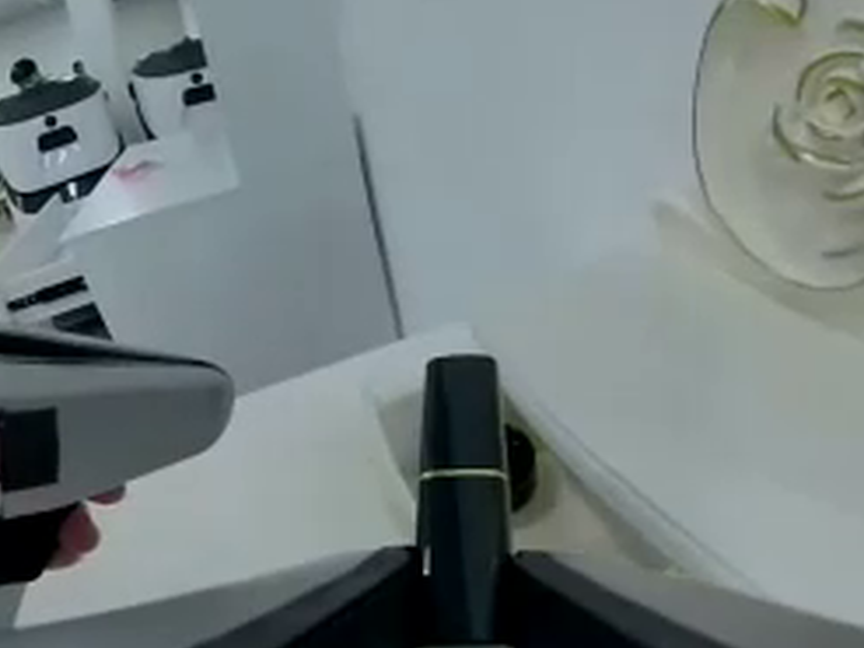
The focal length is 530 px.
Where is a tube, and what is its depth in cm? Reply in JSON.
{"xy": [463, 488], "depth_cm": 11.7}
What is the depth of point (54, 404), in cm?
10.1
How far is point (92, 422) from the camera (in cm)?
11.1
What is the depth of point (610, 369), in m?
0.211
